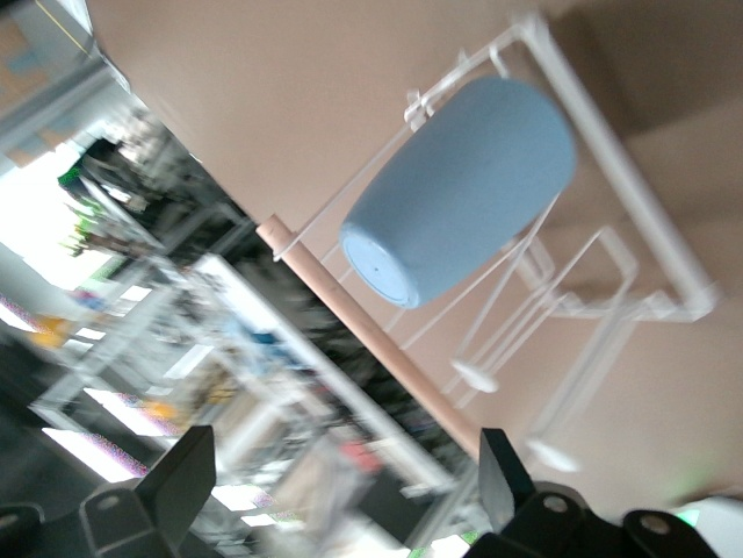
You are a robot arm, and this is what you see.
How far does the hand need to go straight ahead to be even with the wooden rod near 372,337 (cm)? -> 9.9 centimeters ahead.
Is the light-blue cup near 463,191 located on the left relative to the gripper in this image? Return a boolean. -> false
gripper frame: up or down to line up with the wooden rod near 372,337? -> The gripper should go up.
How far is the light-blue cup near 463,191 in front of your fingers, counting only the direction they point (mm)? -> Estimated 41 millimeters.
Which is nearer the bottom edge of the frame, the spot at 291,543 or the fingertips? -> The spot at 291,543 is nearer the bottom of the frame than the fingertips.
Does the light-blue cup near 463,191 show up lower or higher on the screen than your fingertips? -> In the photo, the light-blue cup near 463,191 appears higher than the fingertips.
